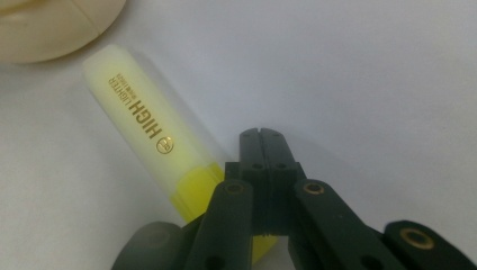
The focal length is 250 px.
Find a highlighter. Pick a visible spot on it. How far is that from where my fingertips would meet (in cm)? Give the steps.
Where the fingertips would meet: pixel (257, 148), depth: about 11.2 cm
Highlighter: pixel (152, 140), depth: about 10.7 cm
Ahead = object depth - fingertip depth = 10.7 - 11.2 = -0.5 cm
Right of the fingertips: about -4.6 cm
Down from the fingertips: about -0.4 cm
Straight-line distance = sqrt(ahead^2 + right^2 + down^2) = sqrt((-0.5)^2 + (-4.6)^2 + (-0.4)^2) = 4.6 cm
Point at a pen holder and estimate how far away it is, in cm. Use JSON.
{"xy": [53, 26], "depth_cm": 11.2}
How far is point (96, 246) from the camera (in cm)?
10.3
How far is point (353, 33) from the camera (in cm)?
13.5
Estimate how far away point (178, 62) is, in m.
0.131
